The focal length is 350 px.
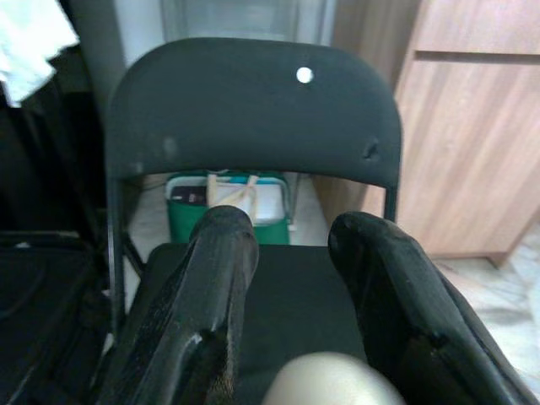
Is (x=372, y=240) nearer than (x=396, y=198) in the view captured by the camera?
Yes

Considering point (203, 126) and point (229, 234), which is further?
point (203, 126)

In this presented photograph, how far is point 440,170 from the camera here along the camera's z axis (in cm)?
89.9

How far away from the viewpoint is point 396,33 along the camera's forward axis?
0.742m

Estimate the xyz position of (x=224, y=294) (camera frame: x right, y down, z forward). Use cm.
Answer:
(-0.9, 1.6, 6.2)

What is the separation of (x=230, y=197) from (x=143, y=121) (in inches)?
21.21

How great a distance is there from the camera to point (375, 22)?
2.760 feet

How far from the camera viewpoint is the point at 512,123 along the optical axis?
83.2 cm

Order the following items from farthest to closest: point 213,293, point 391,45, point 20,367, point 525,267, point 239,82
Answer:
point 525,267, point 391,45, point 20,367, point 239,82, point 213,293

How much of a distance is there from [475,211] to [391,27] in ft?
1.906

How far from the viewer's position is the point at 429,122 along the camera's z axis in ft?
2.647

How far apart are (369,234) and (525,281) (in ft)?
4.531

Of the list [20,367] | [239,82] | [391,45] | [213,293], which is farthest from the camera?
[391,45]

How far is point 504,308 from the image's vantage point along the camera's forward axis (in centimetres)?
106.5

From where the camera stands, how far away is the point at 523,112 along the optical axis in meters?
0.817

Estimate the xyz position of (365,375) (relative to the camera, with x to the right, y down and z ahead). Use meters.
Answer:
(0.017, 0.032, 0.065)

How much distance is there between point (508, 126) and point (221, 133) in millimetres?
737

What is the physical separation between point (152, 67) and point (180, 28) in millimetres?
707

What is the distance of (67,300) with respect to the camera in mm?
752

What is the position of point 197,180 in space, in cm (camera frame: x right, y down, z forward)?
(-23.2, -7.4, 105.7)

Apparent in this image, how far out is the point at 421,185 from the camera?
3.029 ft

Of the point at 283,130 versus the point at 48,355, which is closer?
the point at 283,130

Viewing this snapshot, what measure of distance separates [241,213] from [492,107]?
2.967 ft
